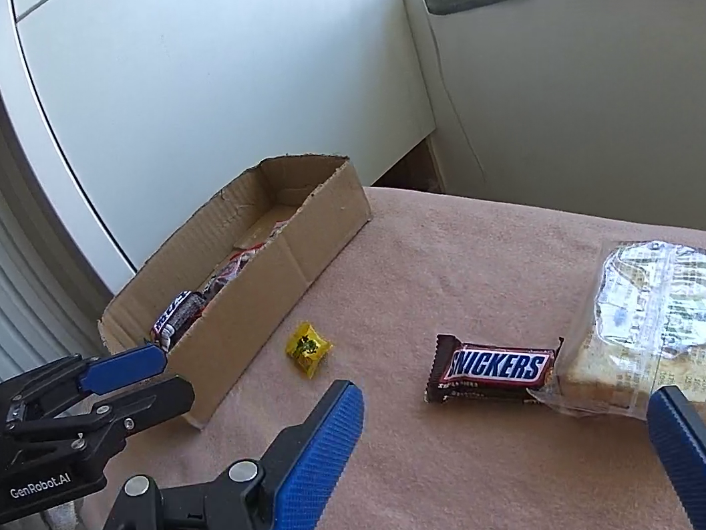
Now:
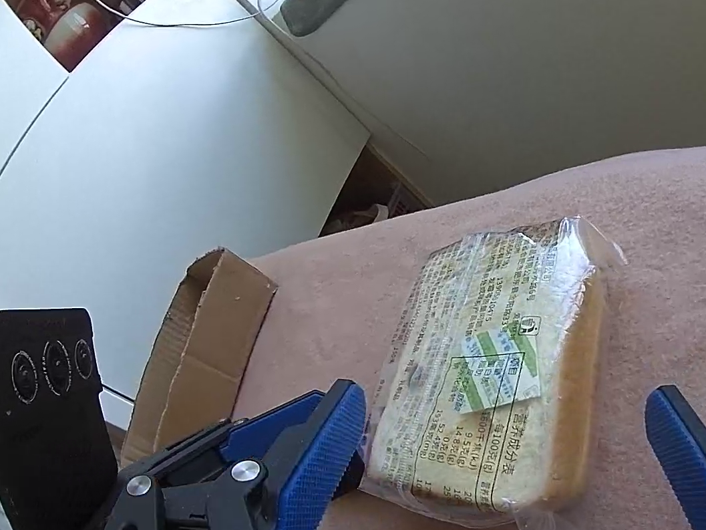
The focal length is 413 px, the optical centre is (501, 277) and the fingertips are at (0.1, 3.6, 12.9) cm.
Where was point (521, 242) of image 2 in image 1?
[705, 257]
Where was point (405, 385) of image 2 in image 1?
[621, 319]
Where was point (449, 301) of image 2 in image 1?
[652, 275]
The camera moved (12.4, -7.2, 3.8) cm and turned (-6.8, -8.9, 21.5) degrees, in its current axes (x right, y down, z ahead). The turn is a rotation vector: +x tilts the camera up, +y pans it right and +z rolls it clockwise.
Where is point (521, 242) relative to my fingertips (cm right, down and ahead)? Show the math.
In image 1: (705, 257)
Lens distortion: too large to triangulate
Depth: about 15.0 cm
Right of the camera = (x - centre x) * depth / focal length = (521 - 501) * 15.0 / 413 = 0.7 cm
Down from the camera = (y - centre y) * depth / focal length = (242 - 277) * 15.0 / 413 = -1.3 cm
Offset = (right, down, depth) - fingertips = (0.7, -1.3, 15.0) - (0.1, 3.6, 12.9) = (0.6, -4.9, 2.1) cm
Would closing now pinch that exact spot? no
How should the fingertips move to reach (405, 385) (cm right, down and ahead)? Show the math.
In image 1: (621, 319)
Lens distortion: small
With the camera's turn undone = (621, 319) rotated by (6.8, 8.9, -21.5) degrees = (692, 210)
Shift in x = 692 - 405 = 287 px
Pixels from centre = 692 - 501 = 191 px
Depth = (focal length * move right - pixels from centre * move ahead) / shift = (413 * 12.4 - 191 * 3.8) / 287 = (5121.2 - 725.8) / 287 = 4395.4 / 287 = 15.3 cm
Right of the camera: about -3.7 cm
Down from the camera: about 4.2 cm
Offset = (right, down, depth) - fingertips = (-3.7, 4.2, 15.3) - (0.1, 3.6, 12.9) = (-3.8, 0.6, 2.4) cm
Would closing now pinch that exact spot? no
